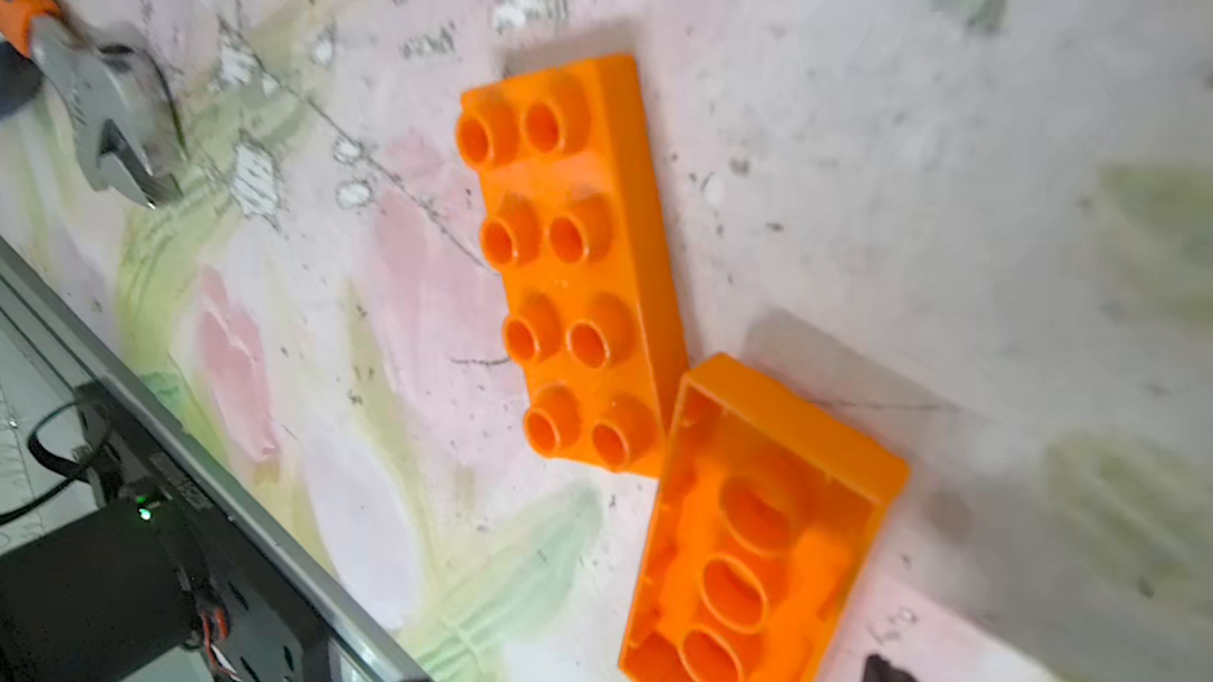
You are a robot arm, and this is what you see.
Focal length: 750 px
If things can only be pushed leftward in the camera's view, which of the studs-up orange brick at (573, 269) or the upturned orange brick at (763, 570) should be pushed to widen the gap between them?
The studs-up orange brick
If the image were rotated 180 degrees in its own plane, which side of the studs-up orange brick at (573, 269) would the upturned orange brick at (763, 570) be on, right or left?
Left
